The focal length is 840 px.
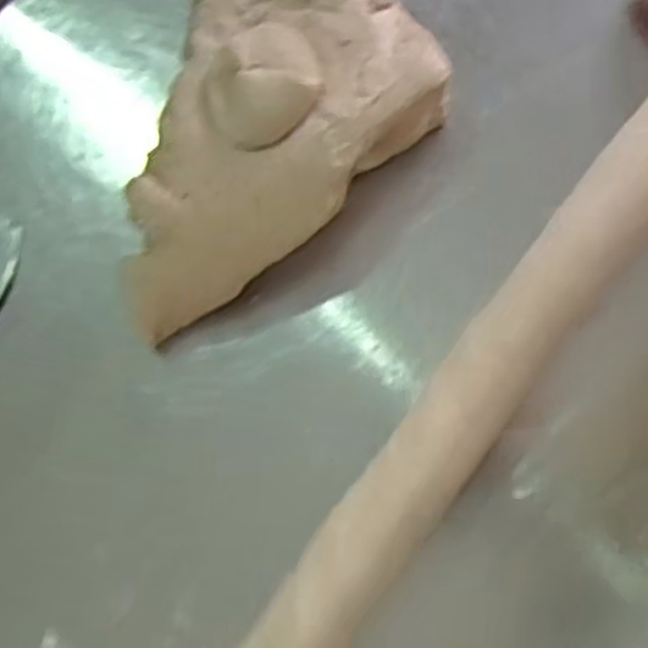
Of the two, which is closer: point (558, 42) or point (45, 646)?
point (45, 646)

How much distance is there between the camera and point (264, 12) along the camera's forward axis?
0.480m

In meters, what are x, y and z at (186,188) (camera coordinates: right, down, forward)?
(-0.074, -0.074, 0.461)

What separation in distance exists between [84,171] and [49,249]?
0.054m

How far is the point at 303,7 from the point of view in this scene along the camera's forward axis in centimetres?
47.3

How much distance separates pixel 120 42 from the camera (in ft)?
1.814

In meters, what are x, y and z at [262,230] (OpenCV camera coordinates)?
(-0.033, -0.051, 0.459)

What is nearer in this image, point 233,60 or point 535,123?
point 233,60

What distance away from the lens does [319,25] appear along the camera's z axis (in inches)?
18.46

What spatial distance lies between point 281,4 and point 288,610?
331mm

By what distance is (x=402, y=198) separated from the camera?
507 millimetres

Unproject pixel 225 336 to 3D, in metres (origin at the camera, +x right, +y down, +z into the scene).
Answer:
(-0.058, 0.007, 0.503)

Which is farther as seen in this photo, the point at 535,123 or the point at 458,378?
the point at 535,123

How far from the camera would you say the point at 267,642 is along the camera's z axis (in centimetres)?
43.3

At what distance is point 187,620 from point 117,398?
12.9cm

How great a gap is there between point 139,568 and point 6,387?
0.129 metres

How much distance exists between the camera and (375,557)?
0.441 m

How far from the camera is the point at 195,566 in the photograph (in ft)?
1.584

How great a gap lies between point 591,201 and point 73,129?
1.057ft

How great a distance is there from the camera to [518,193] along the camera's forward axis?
503 millimetres

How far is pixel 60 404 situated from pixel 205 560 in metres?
0.123
